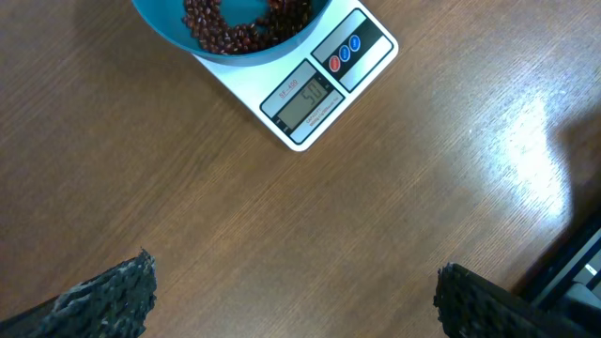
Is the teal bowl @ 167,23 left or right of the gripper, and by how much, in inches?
4.4 inches left
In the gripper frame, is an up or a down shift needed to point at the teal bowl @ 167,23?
up
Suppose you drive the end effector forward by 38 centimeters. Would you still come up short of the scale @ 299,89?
no
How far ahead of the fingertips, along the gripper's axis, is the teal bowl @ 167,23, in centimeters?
approx. 20.9 centimeters
